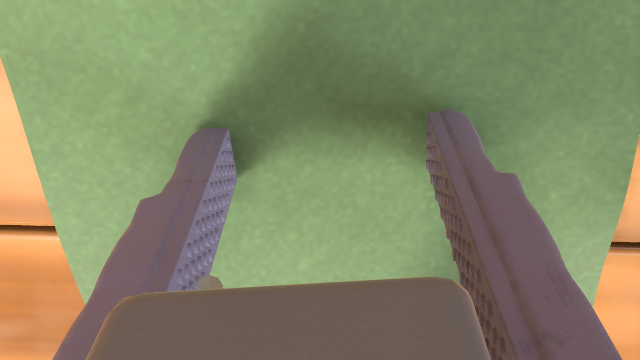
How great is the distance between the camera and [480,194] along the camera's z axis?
0.398ft

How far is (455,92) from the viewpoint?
161 mm

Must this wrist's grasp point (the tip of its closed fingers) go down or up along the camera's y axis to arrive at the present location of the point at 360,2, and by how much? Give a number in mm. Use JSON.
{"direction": "up", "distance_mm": 35}

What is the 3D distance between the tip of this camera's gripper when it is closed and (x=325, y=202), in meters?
0.019

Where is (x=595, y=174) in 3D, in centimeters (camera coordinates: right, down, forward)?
(7.9, -0.2, 17.0)

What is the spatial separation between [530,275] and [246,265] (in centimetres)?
11.0

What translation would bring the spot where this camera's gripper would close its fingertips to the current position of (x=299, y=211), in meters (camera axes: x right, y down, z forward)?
(-0.009, 0.019, 0.011)

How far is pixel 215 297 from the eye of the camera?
5.0 cm

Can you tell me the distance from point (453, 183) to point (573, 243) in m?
0.075

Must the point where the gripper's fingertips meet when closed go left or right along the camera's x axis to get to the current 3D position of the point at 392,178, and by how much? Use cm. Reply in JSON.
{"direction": "right", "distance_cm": 1.9}

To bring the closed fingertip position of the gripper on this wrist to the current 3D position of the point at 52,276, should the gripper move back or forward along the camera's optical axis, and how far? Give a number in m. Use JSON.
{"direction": "forward", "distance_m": 0.026}

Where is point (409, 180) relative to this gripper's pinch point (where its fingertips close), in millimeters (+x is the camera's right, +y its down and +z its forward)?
(24, 10, 6)

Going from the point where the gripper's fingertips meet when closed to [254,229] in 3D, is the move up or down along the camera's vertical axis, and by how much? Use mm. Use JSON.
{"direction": "down", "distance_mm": 25}

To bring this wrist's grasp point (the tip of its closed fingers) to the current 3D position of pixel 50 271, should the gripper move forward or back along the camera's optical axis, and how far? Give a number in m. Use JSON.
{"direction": "forward", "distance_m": 0.025}

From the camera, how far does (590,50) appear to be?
15.4cm

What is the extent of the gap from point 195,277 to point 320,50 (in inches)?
2.69

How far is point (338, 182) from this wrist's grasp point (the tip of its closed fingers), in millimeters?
12

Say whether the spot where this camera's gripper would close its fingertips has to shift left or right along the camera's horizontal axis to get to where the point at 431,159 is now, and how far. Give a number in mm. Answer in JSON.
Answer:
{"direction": "right", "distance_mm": 27}

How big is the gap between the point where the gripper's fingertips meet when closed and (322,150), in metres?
0.002

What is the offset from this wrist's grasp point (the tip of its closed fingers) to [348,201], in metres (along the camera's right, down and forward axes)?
(0.006, 0.016, 0.009)
